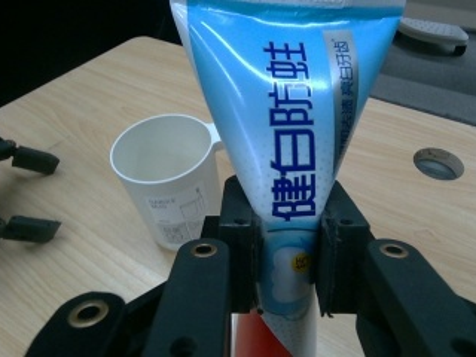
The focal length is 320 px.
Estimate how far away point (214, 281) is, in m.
0.06
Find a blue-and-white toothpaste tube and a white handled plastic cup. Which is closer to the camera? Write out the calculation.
Blue-and-white toothpaste tube: at (287, 55), depth ≈ 7.8 cm
White handled plastic cup: at (162, 159), depth ≈ 28.3 cm
Compare the depths: 7.8 < 28.3
Answer: blue-and-white toothpaste tube
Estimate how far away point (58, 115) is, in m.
0.44
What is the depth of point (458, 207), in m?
0.30
